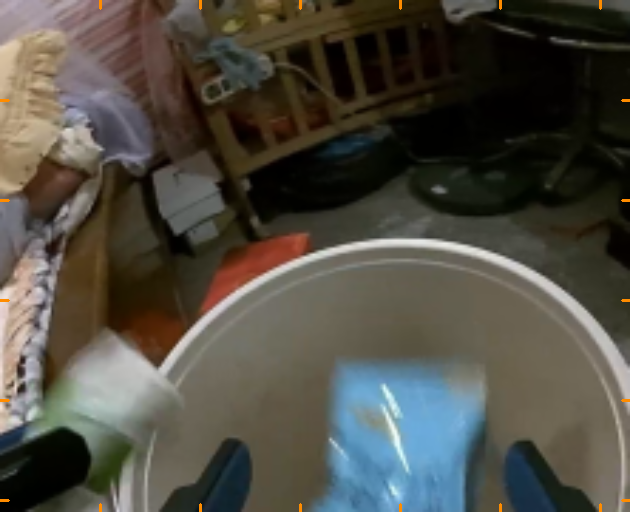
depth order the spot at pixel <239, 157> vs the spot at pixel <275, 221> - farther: The spot at pixel <275, 221>.
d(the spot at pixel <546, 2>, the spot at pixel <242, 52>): 68.7 cm.
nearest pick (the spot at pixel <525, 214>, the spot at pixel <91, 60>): The spot at pixel <91, 60>.
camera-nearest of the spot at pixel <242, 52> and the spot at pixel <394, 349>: The spot at pixel <394, 349>.
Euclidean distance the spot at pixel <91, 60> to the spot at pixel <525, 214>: 111.9 cm.
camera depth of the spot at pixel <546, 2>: 70.5 cm.
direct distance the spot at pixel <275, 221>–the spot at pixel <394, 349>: 93.4 cm.
